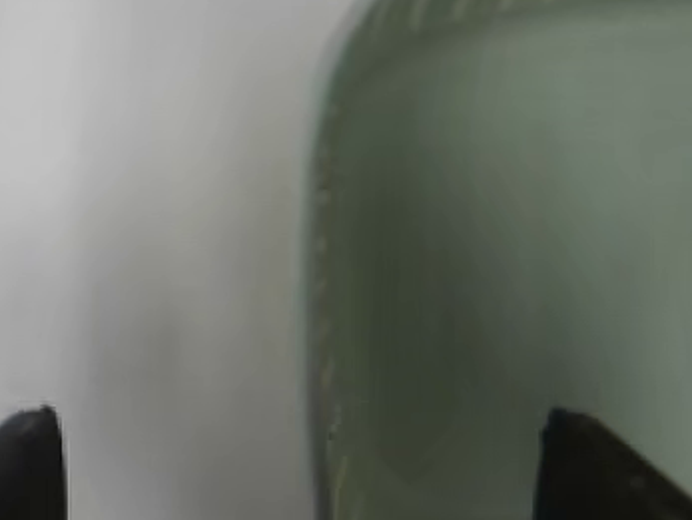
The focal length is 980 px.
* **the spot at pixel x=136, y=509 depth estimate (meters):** 0.190
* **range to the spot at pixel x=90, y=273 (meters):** 0.181
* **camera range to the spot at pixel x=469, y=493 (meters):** 0.202
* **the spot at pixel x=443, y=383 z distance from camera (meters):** 0.197
